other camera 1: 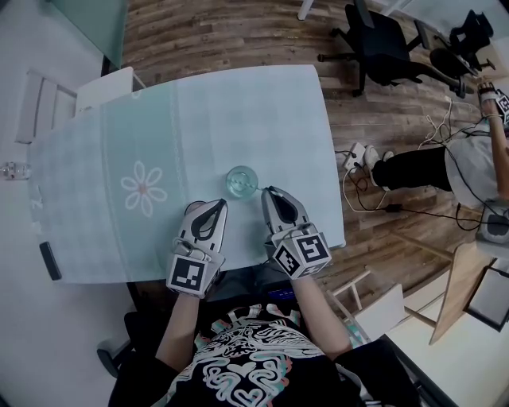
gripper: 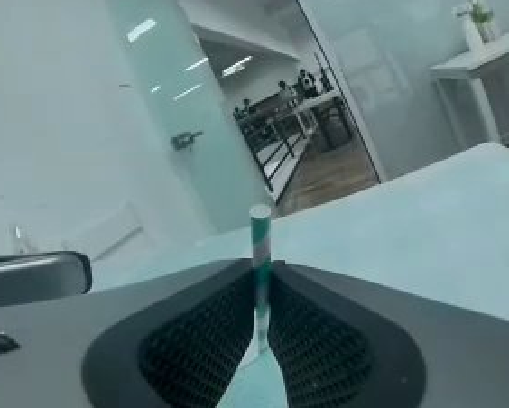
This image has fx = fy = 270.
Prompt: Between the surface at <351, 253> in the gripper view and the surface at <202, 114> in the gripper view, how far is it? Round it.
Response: The distance is about 1.7 m.

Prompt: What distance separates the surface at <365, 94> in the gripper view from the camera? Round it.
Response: Somewhere near 1.7 m.

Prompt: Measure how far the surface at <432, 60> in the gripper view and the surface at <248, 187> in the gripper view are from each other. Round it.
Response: Roughly 1.6 m.

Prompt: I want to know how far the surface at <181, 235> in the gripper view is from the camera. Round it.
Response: It's 1.4 m away.

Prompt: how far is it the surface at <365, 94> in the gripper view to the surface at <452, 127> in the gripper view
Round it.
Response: About 0.6 m apart.

